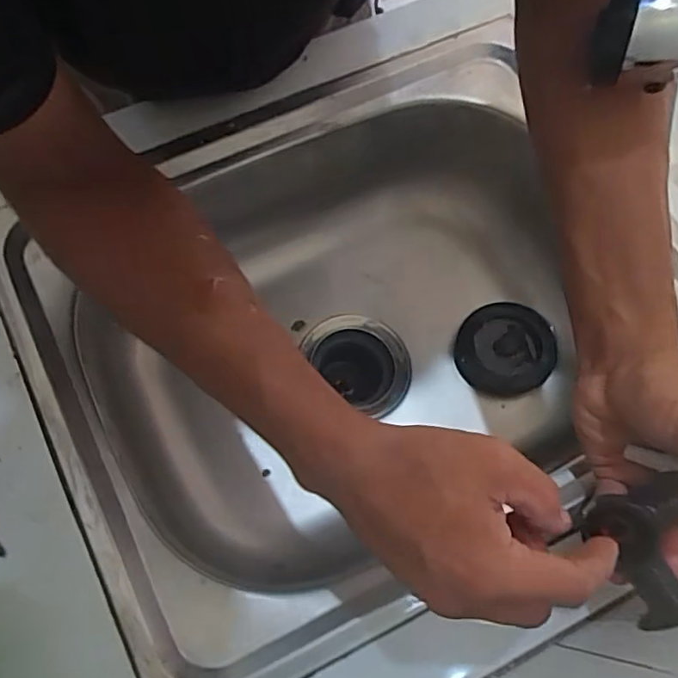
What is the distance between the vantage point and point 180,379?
515mm

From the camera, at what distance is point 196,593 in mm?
345

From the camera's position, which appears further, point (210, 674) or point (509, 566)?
point (210, 674)

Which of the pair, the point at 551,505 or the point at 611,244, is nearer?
the point at 551,505

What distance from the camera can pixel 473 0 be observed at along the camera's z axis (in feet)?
1.840

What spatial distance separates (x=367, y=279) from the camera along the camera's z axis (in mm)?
607

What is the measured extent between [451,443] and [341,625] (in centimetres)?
15.7

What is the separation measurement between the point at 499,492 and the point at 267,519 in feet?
0.865

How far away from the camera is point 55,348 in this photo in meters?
0.393

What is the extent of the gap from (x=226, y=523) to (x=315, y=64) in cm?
40.0

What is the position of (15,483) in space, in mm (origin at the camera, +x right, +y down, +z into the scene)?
(-221, 99, 359)

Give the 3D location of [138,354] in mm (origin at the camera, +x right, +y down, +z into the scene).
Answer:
(-180, 15, 491)

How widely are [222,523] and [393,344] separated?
9.38 inches

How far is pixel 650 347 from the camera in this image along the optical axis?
1.173ft

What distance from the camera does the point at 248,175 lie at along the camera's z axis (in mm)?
498

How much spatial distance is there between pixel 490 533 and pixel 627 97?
0.879 feet

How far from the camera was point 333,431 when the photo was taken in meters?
0.276

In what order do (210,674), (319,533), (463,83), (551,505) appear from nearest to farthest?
(551,505), (210,674), (319,533), (463,83)

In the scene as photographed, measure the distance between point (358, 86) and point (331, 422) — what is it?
35.3 centimetres

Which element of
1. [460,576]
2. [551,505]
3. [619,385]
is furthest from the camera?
[619,385]

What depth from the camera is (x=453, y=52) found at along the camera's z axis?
0.535 meters

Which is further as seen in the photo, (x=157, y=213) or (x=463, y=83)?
(x=463, y=83)

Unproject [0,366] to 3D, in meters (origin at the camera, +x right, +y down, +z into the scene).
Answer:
(-0.240, 0.020, 0.378)
